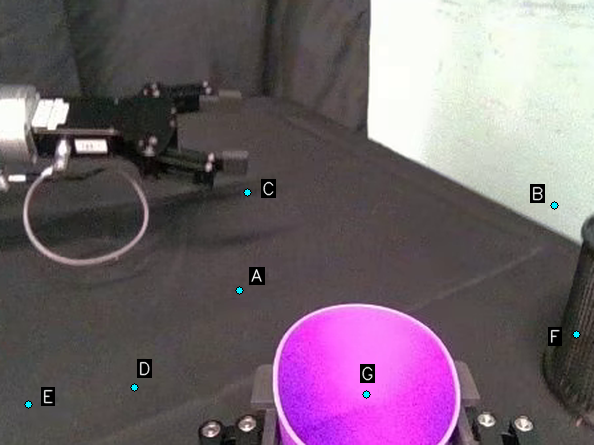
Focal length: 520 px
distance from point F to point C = 35 centimeters
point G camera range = 17 centimeters
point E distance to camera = 30 centimeters
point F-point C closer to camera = Point F
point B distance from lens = 79 centimeters
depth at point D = 31 centimeters
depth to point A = 40 centimeters
